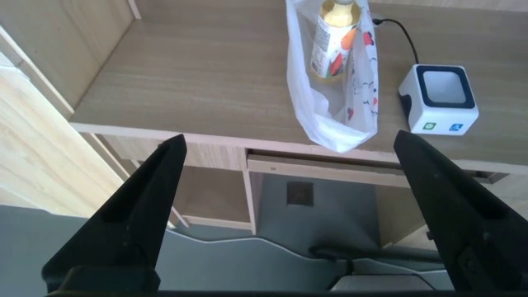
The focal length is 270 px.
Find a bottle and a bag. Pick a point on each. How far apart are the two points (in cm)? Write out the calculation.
Bottle: pixel (338, 17), depth ≈ 43.9 cm
Bag: pixel (341, 128), depth ≈ 38.7 cm
Gap across the image ≈ 18.4 cm
Depth gap = 43.9 - 38.7 = 5.2 cm
Distance = √(gap across the image² + depth gap²) = √(18.4² + 5.2²) = 19.1 cm
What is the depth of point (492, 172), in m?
0.50
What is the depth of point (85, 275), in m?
0.06
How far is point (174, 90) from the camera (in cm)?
53.1
